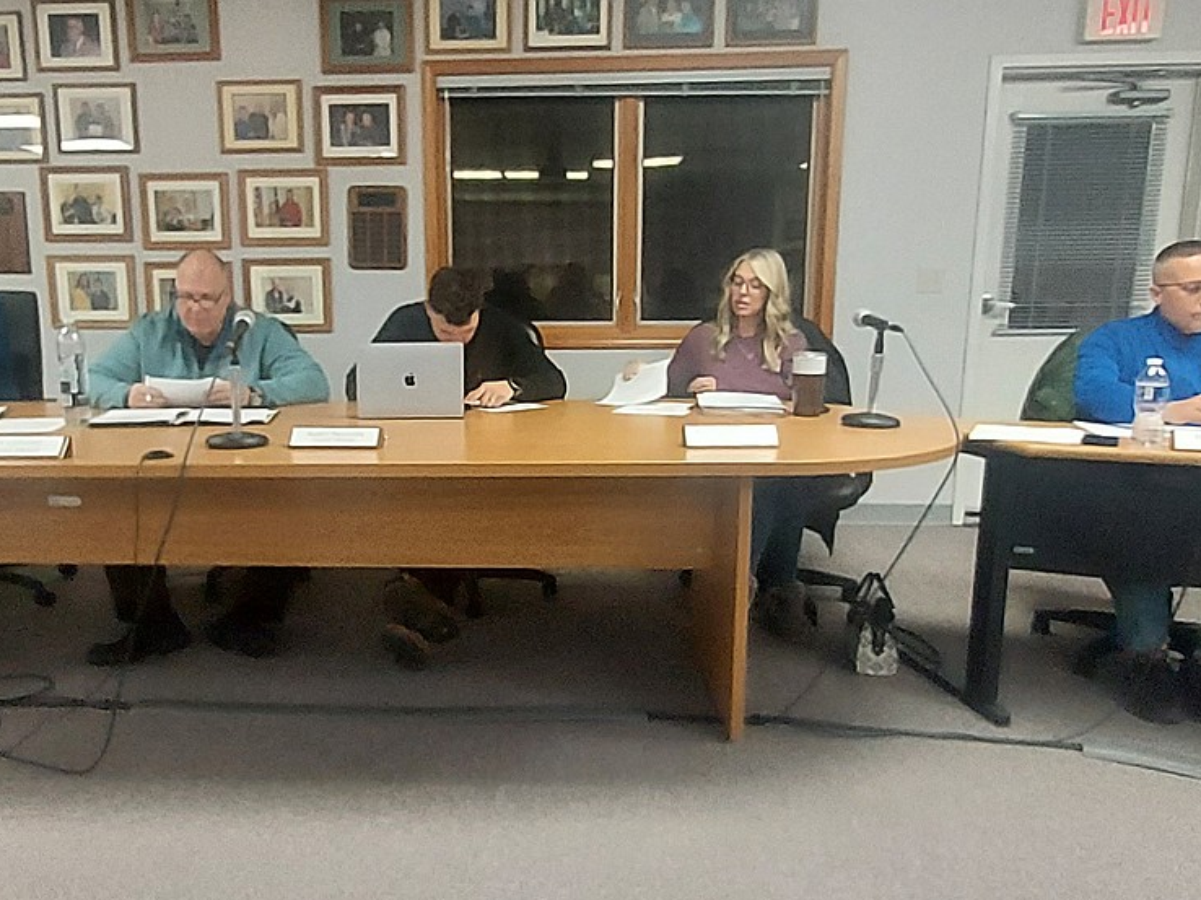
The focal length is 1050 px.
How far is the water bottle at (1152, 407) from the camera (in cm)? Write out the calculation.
Opposite edges: (1154, 356), (1148, 446)
Physical size ≈ 20.2 cm
Apparent size = √((1154 − 1148)² + (446 − 356)²) = 90 px
Depth = focal length × physical size ÷ apparent size = 1050 × 20.2 ÷ 90 = 235.7 cm
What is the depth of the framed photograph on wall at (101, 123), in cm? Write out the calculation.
Opposite edges: (55, 117), (137, 117)
Physical size ≈ 30.8 cm
Apparent size = 137 − 55 = 82 px
Depth = focal length × physical size ÷ apparent size = 1050 × 30.8 ÷ 82 = 394.4 cm
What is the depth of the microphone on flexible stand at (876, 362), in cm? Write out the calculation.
Opposite edges: (882, 316), (869, 428)
Physical size ≈ 24.8 cm
Apparent size = √((882 − 869)² + (428 − 316)²) = 113 px
Depth = focal length × physical size ÷ apparent size = 1050 × 24.8 ÷ 113 = 230.4 cm
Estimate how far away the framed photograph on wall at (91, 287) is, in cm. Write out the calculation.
Opposite edges: (48, 291), (134, 291)
Physical size ≈ 34.3 cm
Apparent size = 134 − 48 = 86 px
Depth = focal length × physical size ÷ apparent size = 1050 × 34.3 ÷ 86 = 418.8 cm
